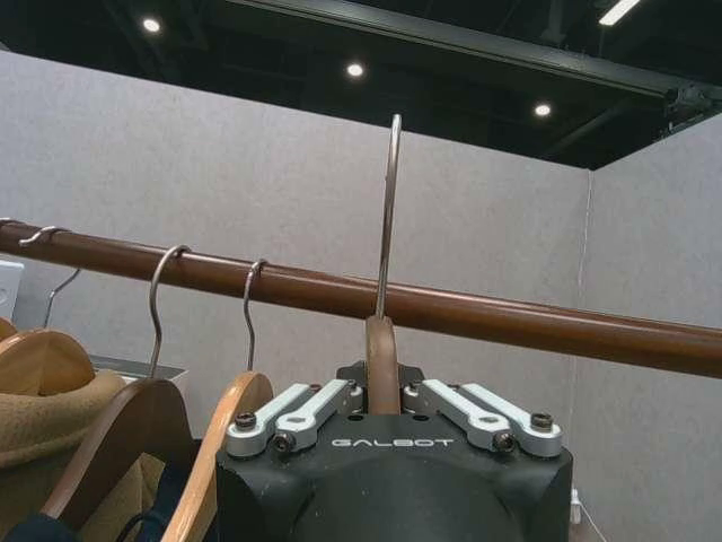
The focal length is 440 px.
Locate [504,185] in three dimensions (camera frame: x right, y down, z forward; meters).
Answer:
(0.665, -0.398, 1.983)

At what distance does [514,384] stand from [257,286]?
73.68 inches

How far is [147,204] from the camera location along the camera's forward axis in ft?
5.981

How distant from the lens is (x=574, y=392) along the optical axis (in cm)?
183.8

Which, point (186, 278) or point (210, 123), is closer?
point (186, 278)

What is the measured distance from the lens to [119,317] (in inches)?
70.28

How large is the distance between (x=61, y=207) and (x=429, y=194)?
1533 mm

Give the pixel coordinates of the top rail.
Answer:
[474, 309]

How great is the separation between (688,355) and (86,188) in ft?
6.788

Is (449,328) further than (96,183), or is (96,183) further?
(96,183)

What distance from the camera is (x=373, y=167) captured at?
1.930 meters

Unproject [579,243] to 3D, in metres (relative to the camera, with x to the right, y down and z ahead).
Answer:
(1.000, -0.139, 1.979)

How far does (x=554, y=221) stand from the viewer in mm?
1991

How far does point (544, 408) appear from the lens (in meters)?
1.866

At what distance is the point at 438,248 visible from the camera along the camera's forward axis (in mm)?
1937

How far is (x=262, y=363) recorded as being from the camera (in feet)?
5.895

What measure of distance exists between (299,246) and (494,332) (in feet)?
5.489
